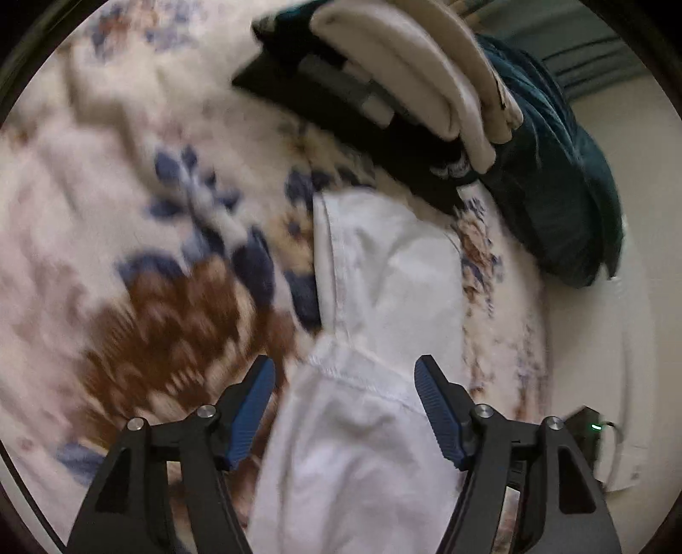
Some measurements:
The dark teal cushion at (554,179) appears at a camera distance of 355 mm.
Of the pair the spot at (235,106) and the floral blanket at (141,179), the one farther out is the spot at (235,106).
Of the spot at (409,176) and the spot at (151,145), the one with the larger depth is the spot at (409,176).
The distance from the camera to the spot at (512,294) comes out to 395 mm.
